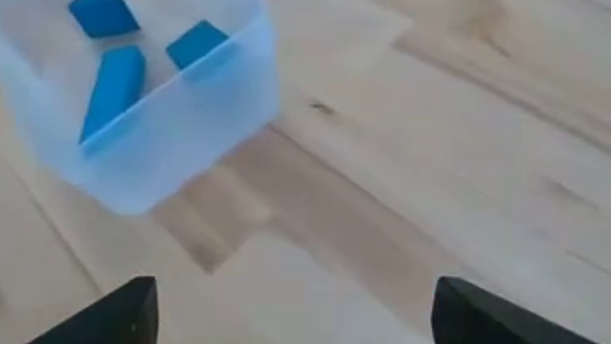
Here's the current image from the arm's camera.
Please report the distance between the fingertips and the small blue block at (101,11).
31.6 cm
